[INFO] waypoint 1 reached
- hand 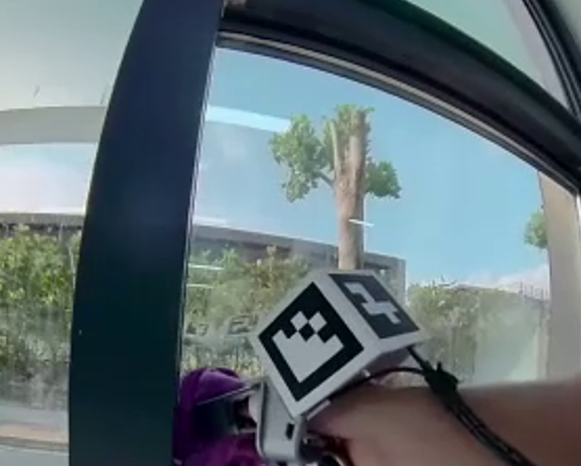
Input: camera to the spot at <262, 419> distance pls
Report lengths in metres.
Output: Roughly 0.175 meters.
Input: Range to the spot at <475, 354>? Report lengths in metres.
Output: That's 0.528 meters.
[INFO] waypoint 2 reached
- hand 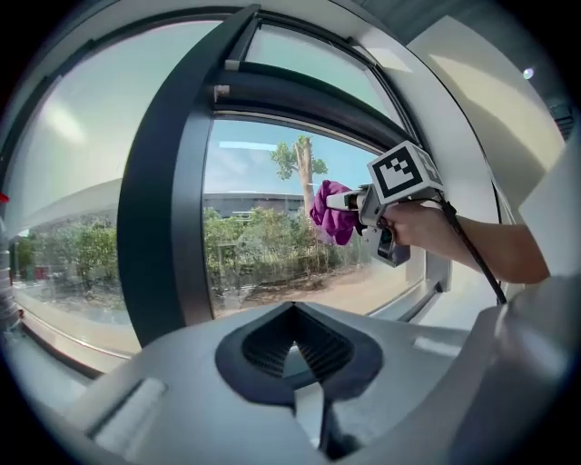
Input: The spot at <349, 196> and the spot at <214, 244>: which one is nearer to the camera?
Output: I'd say the spot at <349, 196>.
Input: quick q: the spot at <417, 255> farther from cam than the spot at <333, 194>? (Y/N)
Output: Y
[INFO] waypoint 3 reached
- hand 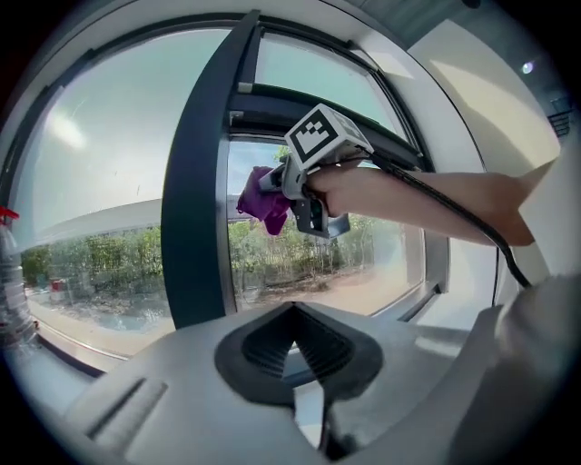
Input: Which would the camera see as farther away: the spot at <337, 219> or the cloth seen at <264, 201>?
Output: Probably the cloth seen at <264, 201>.
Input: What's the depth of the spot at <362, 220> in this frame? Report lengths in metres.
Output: Around 0.504 meters.
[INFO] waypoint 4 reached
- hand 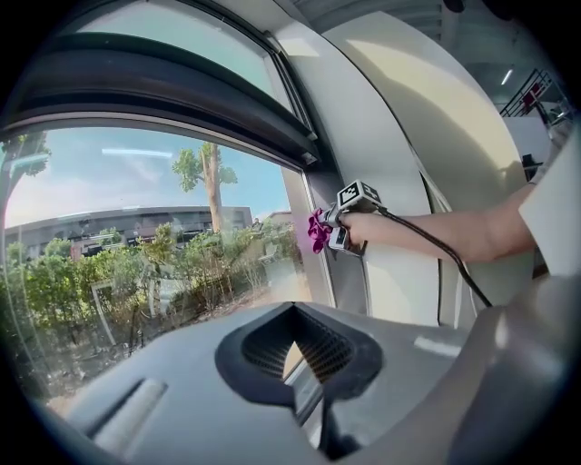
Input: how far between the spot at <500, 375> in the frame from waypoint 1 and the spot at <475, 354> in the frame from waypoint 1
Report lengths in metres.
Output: I'd say 0.091 meters.
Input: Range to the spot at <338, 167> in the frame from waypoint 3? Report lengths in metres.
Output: It's 0.157 meters away.
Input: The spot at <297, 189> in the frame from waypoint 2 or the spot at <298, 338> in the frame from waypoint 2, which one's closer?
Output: The nearer one is the spot at <298, 338> in the frame from waypoint 2.
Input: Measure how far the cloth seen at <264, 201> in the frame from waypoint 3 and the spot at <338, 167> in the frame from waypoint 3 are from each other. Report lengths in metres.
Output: The distance is about 0.151 meters.
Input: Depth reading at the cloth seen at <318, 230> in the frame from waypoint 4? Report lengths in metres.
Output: I'd say 0.405 meters.
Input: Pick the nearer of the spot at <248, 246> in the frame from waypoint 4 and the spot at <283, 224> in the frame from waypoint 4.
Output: That's the spot at <248, 246> in the frame from waypoint 4.
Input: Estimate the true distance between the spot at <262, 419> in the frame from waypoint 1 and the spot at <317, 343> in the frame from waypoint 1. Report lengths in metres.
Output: Just about 0.064 meters.
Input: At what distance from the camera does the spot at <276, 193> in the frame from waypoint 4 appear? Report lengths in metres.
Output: Its depth is about 0.409 meters.
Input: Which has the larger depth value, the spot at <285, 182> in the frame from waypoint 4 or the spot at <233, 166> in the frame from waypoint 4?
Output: The spot at <285, 182> in the frame from waypoint 4 is further.
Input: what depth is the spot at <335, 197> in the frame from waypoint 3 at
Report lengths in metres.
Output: Roughly 0.168 meters from the viewpoint.
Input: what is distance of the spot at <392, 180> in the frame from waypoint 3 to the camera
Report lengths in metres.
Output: I'd estimate 0.127 meters.
